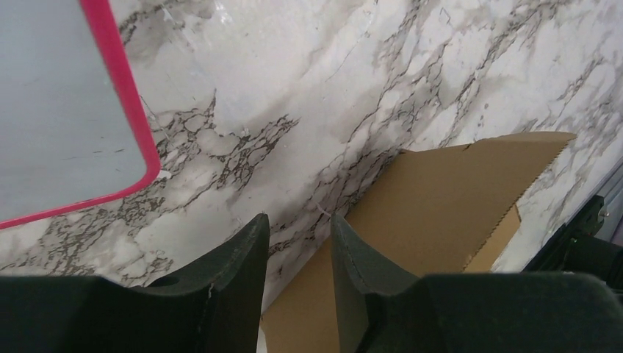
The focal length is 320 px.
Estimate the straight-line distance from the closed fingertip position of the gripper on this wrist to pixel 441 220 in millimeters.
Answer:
75

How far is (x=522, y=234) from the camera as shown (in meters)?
0.421

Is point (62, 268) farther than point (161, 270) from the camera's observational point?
No

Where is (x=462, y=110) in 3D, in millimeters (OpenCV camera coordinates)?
(139, -65, 297)

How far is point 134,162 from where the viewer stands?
132 millimetres

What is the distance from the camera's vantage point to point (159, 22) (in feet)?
0.541

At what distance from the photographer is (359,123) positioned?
0.244 m

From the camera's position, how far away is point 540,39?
0.327 metres

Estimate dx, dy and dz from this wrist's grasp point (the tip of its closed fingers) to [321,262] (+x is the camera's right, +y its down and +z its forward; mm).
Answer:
(12, 43, 91)

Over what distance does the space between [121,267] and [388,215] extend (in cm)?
16.8

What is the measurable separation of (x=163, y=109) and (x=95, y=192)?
0.059 metres

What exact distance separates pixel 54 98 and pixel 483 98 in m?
0.328

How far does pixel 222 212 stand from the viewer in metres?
0.210

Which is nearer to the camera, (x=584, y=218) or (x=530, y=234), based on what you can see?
(x=530, y=234)

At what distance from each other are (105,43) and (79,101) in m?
0.024

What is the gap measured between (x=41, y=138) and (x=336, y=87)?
17.1 cm

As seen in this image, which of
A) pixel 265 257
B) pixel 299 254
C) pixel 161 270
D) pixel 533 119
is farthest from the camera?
pixel 533 119

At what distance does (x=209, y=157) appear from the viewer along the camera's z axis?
0.196 m

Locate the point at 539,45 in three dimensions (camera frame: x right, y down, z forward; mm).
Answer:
(236, -141, 330)

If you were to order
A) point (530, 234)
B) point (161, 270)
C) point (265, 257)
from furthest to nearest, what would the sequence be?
point (530, 234) > point (161, 270) > point (265, 257)

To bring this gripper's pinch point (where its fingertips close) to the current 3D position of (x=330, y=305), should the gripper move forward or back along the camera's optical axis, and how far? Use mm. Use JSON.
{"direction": "forward", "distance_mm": 48}

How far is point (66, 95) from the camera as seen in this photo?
3.49 inches

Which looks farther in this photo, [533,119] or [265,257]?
[533,119]

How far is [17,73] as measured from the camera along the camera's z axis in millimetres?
77

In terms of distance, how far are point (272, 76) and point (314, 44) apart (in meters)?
0.037

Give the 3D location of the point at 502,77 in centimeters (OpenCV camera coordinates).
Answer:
(18.8, -10.2, 31.5)

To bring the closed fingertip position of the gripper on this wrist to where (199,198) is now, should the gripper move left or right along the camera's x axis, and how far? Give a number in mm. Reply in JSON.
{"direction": "left", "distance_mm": 65}
